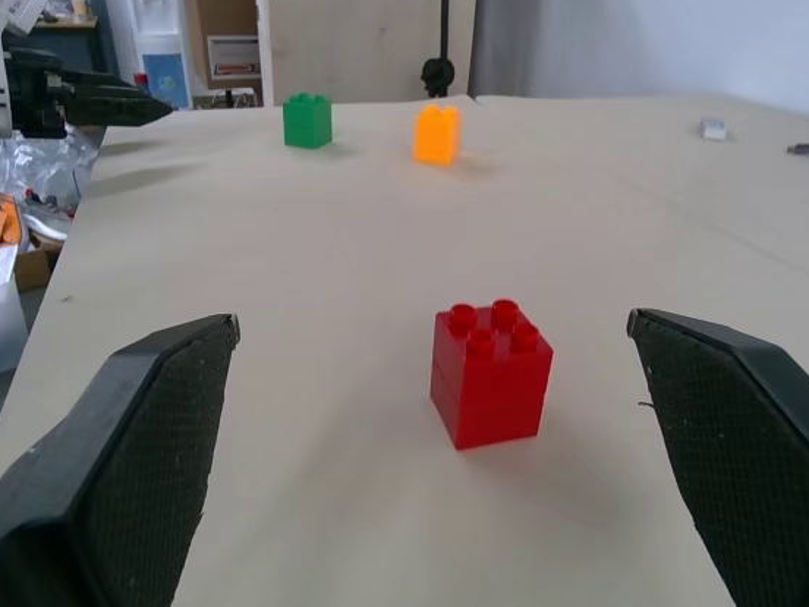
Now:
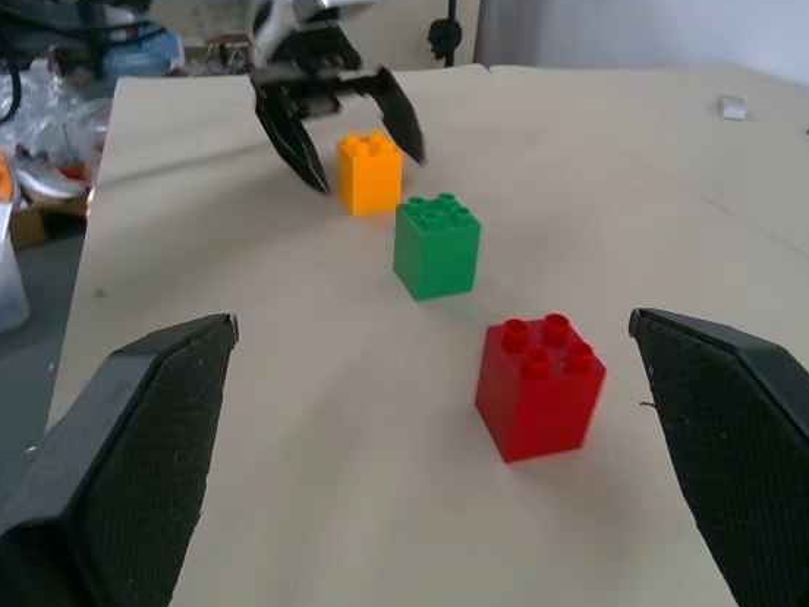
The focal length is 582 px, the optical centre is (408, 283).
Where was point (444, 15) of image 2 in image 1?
[437, 55]
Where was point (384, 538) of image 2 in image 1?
[328, 522]
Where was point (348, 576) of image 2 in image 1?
[287, 558]
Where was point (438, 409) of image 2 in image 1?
[396, 403]
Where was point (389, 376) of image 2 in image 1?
[349, 372]
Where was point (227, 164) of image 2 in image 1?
[210, 186]
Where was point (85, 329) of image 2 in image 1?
[53, 333]
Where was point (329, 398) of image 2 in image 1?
[286, 393]
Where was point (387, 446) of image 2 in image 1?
[340, 437]
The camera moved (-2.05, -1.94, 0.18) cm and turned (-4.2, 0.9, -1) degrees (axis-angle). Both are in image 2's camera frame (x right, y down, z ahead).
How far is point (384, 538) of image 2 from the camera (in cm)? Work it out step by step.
In image 1: (328, 522)
Lens distortion: small
With the camera's turn undone = (328, 522) rotated by (4.2, -0.9, 1) degrees = (317, 473)
Parallax in x = 317 - 384 = -67 px
Pixels from centre = 317 - 408 = -91 px
Depth = (focal length * move right - pixels from centre * move ahead) / parallax = (582 * (-2.05) - (-91) * 0.18) / (-67) = (-1193.1 - (-16.38)) / (-67) = -1176.72 / (-67) = 17.6 cm
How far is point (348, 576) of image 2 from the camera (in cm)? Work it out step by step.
In image 1: (287, 558)
Lens distortion: small
With the camera's turn undone = (287, 558) rotated by (4.2, -0.9, 1) degrees = (277, 506)
Parallax in x = 277 - 348 = -71 px
Pixels from centre = 277 - 408 = -131 px
Depth = (focal length * move right - pixels from centre * move ahead) / parallax = (582 * (-2.05) - (-131) * 0.18) / (-71) = (-1193.1 - (-23.58)) / (-71) = -1169.52 / (-71) = 16.5 cm
